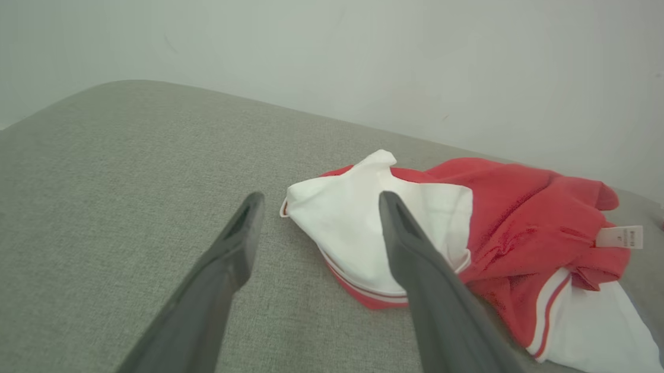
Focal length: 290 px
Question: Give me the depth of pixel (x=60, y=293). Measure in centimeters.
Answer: ~16.0 cm

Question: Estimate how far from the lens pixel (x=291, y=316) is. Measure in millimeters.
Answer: ~184 mm

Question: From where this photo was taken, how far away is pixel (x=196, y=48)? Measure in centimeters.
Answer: ~55.6 cm

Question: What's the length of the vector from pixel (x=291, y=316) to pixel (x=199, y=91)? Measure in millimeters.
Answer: ~396 mm

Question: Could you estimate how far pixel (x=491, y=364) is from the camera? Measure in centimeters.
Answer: ~5.4 cm

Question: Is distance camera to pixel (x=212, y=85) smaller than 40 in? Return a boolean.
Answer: True

